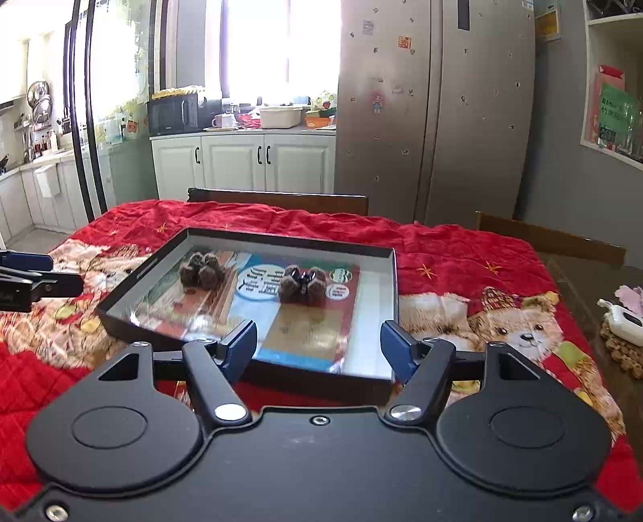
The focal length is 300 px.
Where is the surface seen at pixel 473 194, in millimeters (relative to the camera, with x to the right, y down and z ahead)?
(720, -277, 1256)

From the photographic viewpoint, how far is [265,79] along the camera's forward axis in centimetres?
192.7

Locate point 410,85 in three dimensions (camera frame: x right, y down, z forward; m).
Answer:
(0.389, -0.715, 1.093)

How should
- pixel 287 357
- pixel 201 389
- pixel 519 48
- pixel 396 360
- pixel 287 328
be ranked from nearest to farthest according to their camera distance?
pixel 201 389, pixel 396 360, pixel 287 357, pixel 287 328, pixel 519 48

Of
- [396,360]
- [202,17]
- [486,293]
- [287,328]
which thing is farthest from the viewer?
[202,17]

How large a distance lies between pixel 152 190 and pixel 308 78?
1.45 m

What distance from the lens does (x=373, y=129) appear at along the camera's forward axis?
1223 mm

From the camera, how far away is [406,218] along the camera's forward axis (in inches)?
54.53

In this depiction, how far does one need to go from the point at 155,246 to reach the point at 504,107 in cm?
140.5

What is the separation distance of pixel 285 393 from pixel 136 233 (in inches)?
17.48

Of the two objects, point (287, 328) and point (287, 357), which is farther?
point (287, 328)

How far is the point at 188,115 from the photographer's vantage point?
1683mm

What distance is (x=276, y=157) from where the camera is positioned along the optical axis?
1.73 m

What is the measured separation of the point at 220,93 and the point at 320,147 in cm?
94.8

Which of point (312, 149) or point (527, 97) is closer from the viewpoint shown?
point (527, 97)

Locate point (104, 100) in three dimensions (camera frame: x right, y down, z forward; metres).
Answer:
(-1.478, -1.050, 1.451)

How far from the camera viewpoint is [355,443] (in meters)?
0.05

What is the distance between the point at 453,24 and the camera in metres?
0.91

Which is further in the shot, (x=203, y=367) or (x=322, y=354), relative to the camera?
(x=322, y=354)

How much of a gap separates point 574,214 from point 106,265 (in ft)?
4.64

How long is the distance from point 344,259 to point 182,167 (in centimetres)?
185.9

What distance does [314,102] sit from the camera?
5.710 ft

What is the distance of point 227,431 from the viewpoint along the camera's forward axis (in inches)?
1.95
